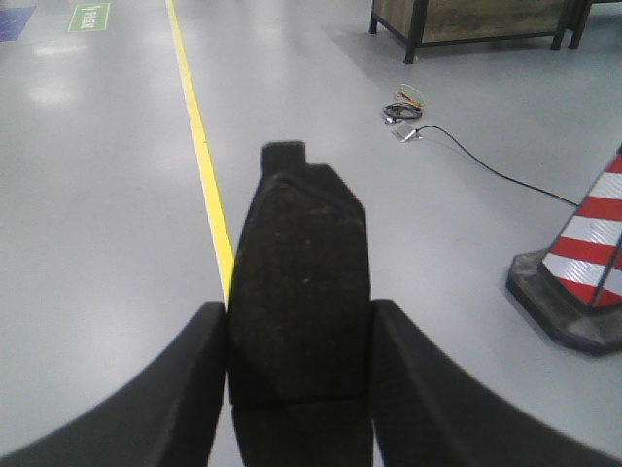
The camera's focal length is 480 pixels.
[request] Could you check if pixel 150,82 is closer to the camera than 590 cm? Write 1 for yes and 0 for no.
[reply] 1
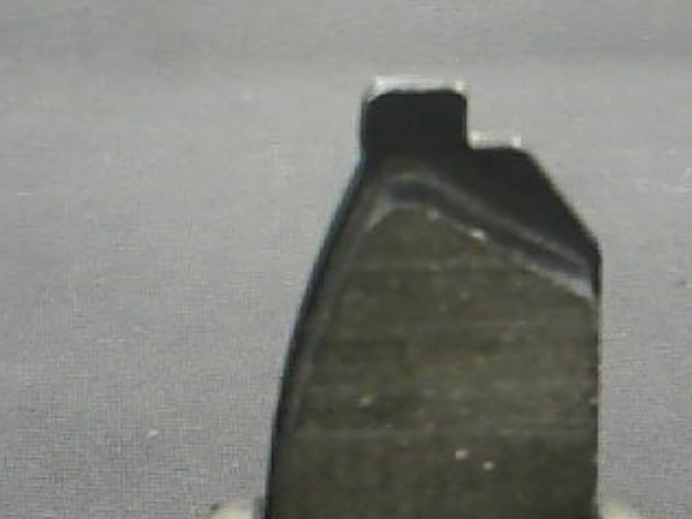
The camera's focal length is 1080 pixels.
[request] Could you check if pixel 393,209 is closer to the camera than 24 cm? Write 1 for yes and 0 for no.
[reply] 1
